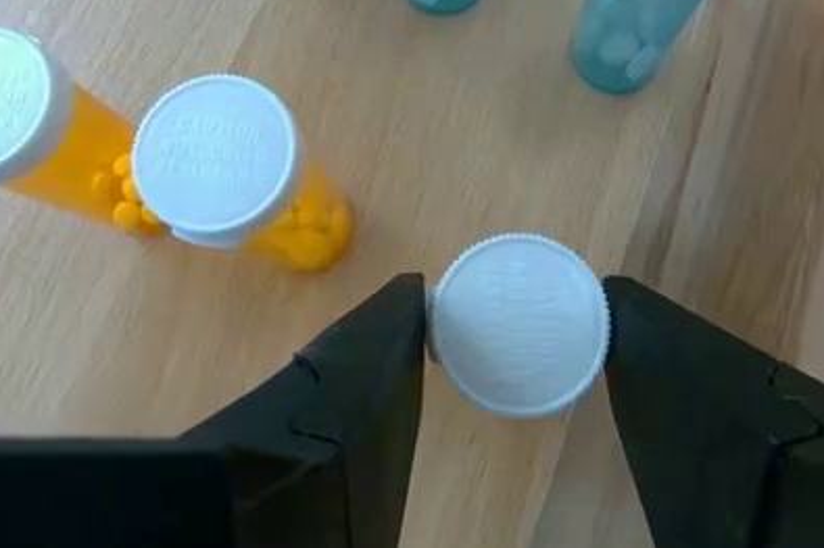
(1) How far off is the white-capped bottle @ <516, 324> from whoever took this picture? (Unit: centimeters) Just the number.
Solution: 9.4
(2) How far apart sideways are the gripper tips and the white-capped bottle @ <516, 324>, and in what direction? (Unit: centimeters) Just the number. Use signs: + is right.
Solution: -0.3
